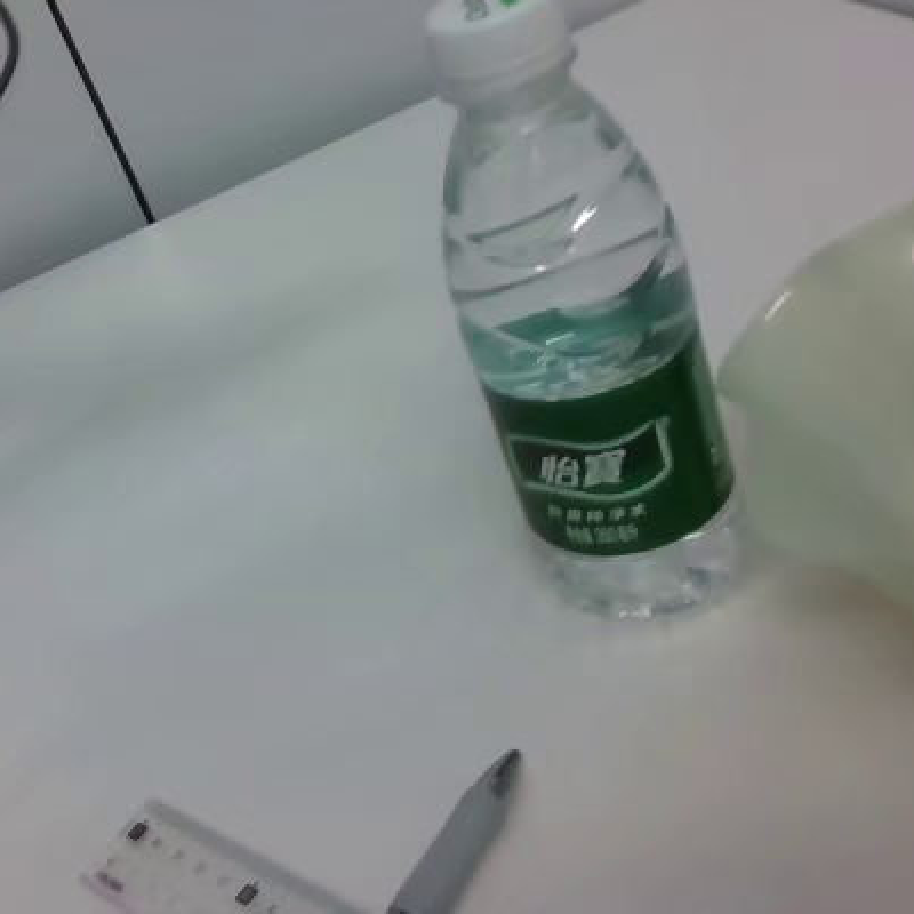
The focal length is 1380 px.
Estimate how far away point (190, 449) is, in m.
0.549
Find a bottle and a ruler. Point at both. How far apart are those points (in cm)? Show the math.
Bottle: at (565, 261), depth ≈ 33.3 cm
Ruler: at (170, 867), depth ≈ 37.4 cm
Difference across the image ≈ 18.7 cm
Depth difference = 37.4 - 33.3 = 4.1 cm
Straight-line distance = sqrt(difference across the image^2 + depth difference^2) = sqrt(18.7^2 + 4.1^2) = 19.1 cm
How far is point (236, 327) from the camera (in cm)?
62.4
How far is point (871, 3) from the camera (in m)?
0.673
